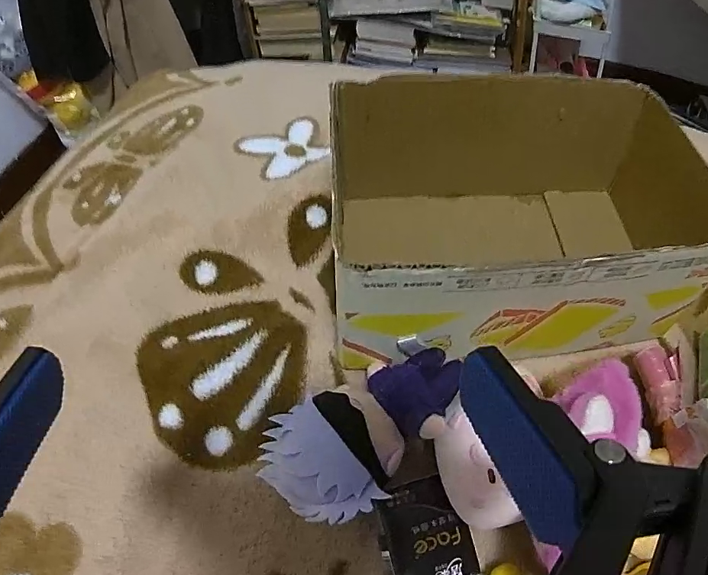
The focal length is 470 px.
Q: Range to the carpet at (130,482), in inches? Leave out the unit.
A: 9.6
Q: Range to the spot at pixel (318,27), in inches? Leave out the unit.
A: 38.2
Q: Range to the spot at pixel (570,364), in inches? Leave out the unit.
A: 11.5
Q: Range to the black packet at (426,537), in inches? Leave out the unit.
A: 8.4
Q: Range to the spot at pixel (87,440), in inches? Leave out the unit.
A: 10.1
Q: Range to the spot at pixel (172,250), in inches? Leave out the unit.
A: 13.4
